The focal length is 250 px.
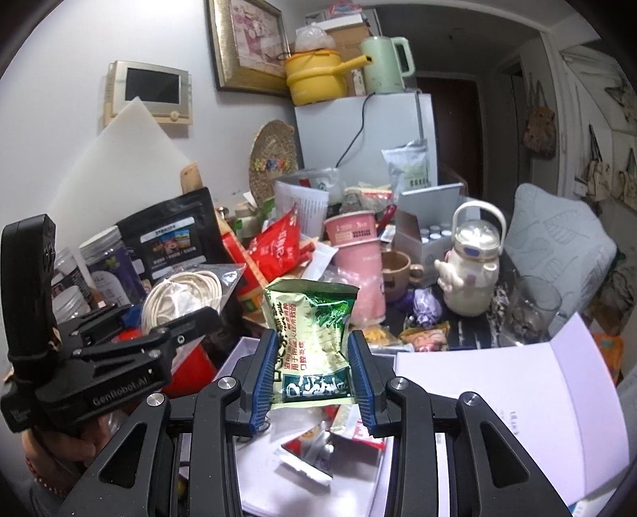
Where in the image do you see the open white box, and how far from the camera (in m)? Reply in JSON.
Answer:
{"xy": [498, 398], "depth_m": 0.174}

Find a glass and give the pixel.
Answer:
(530, 306)

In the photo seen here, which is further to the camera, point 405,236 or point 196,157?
point 196,157

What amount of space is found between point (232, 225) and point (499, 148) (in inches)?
132.60

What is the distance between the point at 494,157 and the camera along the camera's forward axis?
2.347 metres

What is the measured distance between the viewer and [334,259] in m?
0.362

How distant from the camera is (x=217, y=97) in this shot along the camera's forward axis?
0.531 meters

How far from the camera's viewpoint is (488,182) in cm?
264.5

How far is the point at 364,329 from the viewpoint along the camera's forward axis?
339 mm

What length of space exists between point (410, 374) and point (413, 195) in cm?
34.0

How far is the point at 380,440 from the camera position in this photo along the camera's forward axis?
18.4 centimetres

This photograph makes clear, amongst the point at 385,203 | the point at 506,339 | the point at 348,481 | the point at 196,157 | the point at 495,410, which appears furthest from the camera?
the point at 385,203

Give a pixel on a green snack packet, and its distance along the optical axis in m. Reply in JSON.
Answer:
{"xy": [311, 338], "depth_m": 0.117}

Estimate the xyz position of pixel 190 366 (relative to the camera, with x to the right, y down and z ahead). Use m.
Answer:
(-0.155, 0.119, 0.263)

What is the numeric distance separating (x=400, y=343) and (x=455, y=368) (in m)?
0.083

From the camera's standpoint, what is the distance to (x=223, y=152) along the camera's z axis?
0.605 meters

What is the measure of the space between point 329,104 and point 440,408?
3.071 feet

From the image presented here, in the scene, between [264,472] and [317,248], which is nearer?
[264,472]

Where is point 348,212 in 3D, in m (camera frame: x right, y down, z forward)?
(0.076, -0.127, 0.512)

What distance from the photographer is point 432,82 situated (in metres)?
2.392

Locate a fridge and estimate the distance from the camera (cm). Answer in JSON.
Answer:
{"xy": [366, 135], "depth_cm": 75.9}

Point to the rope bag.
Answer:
(187, 290)

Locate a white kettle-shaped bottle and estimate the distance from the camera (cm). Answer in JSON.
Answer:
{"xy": [470, 271], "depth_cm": 32.4}
